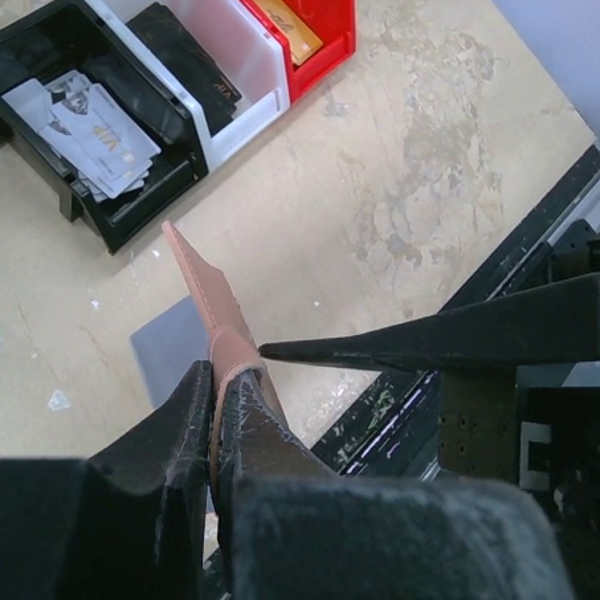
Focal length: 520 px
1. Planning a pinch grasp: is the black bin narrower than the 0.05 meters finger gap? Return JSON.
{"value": false}
